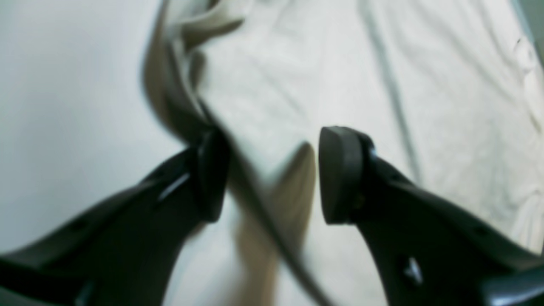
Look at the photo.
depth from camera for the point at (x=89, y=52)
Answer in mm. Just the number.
91
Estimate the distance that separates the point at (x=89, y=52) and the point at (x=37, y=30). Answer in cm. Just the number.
1.6
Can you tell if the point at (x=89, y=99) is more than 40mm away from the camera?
yes
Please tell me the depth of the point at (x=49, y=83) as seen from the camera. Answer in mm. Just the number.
84
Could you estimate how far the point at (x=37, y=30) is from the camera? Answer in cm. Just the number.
8.3
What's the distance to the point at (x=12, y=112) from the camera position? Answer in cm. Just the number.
7.8
